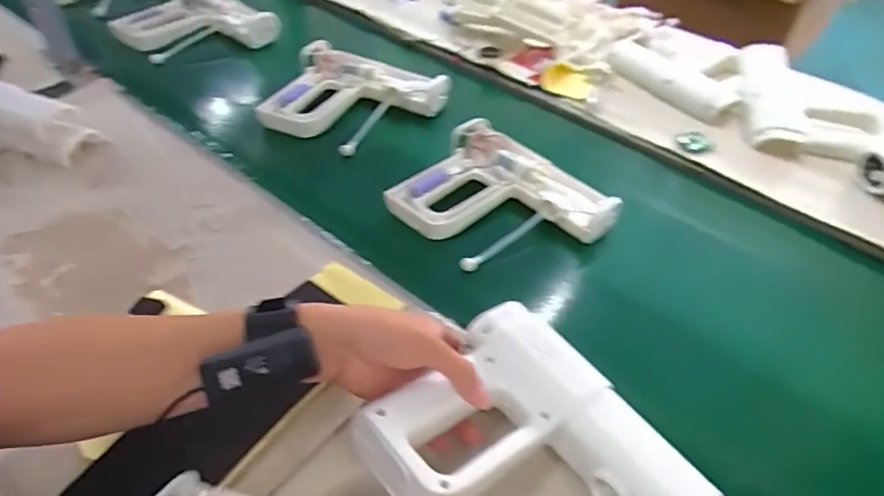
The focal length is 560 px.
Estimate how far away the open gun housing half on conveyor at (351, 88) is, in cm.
78.7
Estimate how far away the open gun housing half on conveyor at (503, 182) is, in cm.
64.8
